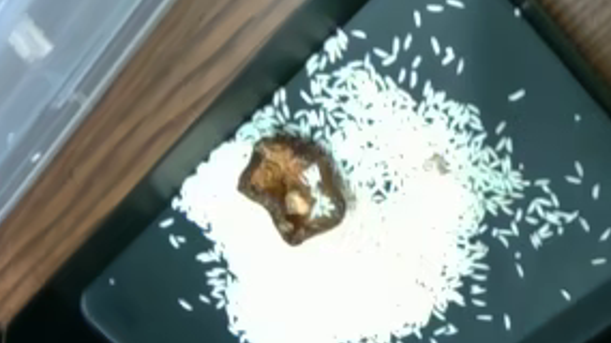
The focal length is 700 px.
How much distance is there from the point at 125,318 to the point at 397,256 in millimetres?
140

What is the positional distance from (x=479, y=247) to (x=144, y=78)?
6.09 inches

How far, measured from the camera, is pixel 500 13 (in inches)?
9.89

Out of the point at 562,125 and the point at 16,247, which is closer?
the point at 562,125

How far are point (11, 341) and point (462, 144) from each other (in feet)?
0.693

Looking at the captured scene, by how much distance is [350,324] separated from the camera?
31.3cm

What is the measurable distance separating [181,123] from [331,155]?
6.7 cm

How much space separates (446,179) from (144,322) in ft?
0.543

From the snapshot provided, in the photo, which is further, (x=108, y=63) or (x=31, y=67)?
(x=108, y=63)

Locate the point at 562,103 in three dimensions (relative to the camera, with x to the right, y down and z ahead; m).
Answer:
(0.097, -0.026, 0.253)

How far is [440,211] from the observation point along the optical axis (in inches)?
11.10

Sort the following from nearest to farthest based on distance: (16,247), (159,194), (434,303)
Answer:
(434,303)
(159,194)
(16,247)

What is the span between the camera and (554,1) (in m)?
0.247

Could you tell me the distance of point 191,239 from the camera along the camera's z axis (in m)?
0.324

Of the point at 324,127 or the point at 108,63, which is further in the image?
the point at 108,63

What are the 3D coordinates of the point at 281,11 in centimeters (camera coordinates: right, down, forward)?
(-0.7, -6.1, 28.1)

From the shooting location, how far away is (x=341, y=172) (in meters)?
0.290

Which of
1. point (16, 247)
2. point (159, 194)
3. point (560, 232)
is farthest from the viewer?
point (16, 247)

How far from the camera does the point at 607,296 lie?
0.890 ft

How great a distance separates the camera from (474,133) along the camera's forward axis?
10.53 inches

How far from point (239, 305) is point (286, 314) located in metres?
0.022

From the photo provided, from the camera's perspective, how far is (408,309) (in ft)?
0.990

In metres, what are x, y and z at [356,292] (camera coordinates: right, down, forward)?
(0.023, 0.054, 0.307)
